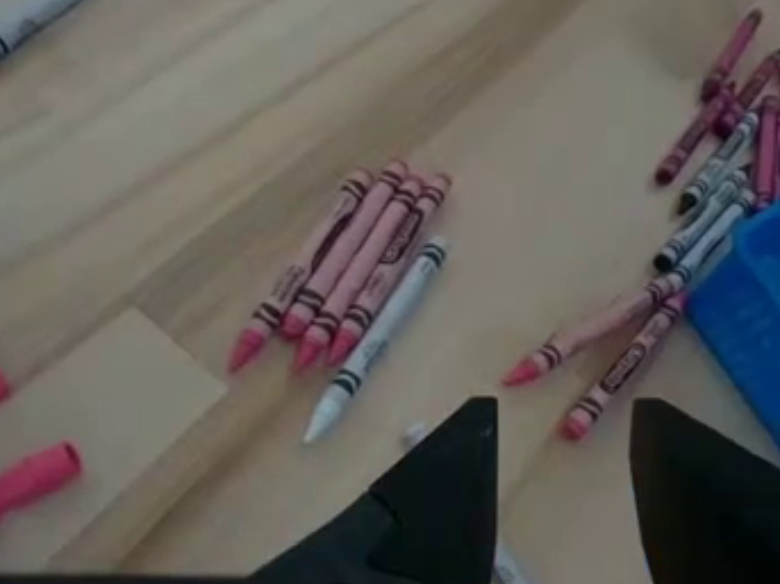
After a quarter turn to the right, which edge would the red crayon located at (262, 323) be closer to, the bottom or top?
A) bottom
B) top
B
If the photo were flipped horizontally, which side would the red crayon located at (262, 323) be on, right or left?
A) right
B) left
A
